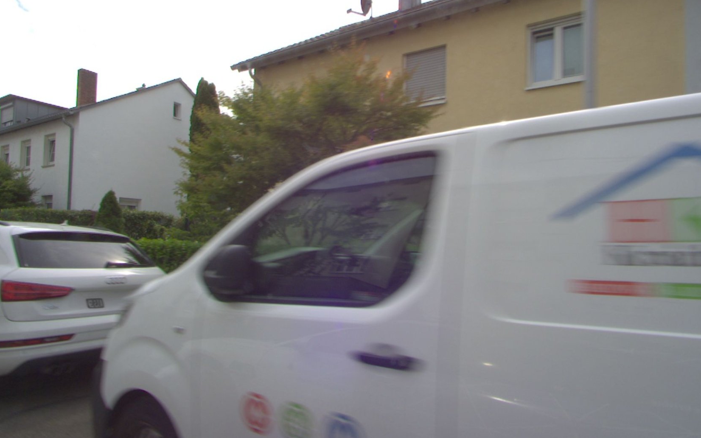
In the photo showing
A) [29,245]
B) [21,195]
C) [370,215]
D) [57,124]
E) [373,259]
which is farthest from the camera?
[57,124]

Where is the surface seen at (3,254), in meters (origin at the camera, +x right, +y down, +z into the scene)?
(-3.08, 0.30, 3.71)

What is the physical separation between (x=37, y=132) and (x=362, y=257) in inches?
881

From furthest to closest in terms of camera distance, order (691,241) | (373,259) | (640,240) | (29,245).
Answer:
(29,245) > (373,259) > (640,240) > (691,241)

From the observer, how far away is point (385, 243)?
3.26 metres

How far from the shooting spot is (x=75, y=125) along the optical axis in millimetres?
17593

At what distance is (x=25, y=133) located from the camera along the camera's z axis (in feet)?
66.6

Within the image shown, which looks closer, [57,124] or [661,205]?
[661,205]

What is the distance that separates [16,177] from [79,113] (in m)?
3.40

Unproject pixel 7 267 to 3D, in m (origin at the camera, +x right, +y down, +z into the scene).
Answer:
(-2.96, 0.40, 3.61)

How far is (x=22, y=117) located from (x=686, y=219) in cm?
3058

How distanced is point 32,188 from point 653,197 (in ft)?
68.7

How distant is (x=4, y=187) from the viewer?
50.2 ft

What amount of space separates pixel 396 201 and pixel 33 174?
2364 cm

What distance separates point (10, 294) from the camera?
11.2ft

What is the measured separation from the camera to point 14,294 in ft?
11.3

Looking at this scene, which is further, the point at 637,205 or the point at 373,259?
the point at 373,259

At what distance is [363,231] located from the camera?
1610mm

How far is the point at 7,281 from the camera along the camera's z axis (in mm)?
3587

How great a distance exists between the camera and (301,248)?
1903 millimetres

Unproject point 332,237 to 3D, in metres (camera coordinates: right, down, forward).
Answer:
(-0.08, 0.07, 1.70)

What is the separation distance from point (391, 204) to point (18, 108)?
3019cm

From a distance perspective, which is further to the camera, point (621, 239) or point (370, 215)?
point (370, 215)
